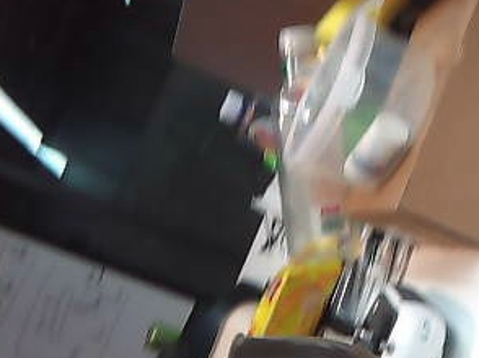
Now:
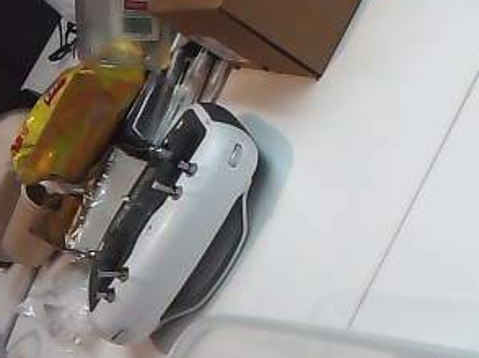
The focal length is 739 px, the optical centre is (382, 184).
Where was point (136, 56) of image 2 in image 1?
[333, 248]
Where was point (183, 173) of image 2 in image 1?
[384, 351]
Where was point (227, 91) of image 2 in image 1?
[411, 269]
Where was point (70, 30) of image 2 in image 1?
[276, 224]
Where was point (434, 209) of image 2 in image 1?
out of view
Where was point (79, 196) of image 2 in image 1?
out of view
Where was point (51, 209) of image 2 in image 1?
out of view
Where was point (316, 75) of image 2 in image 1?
out of view
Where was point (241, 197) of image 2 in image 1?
out of view
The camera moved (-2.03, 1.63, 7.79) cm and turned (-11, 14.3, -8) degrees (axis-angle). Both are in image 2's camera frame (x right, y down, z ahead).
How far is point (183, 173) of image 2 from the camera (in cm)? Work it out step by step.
Match in image 1: (384, 351)
Lens distortion: small
Corrected for the turn = (384, 351) rotated by (11, -14.3, 8) degrees = (184, 195)
Shift in y = 195 - 173 = 22 px
Pixels from centre = 195 - 184 = 11 px
Depth = (focal length * move down - pixels from centre * move ahead) / shift = (739 * 1.63 - 11 * 7.79) / 22 = (1204.57 - 85.69) / 22 = 1118.88 / 22 = 50.9 cm
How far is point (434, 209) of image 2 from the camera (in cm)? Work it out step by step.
Match in image 1: out of view, so can't triangulate
Depth by eye ~ 38.4 cm
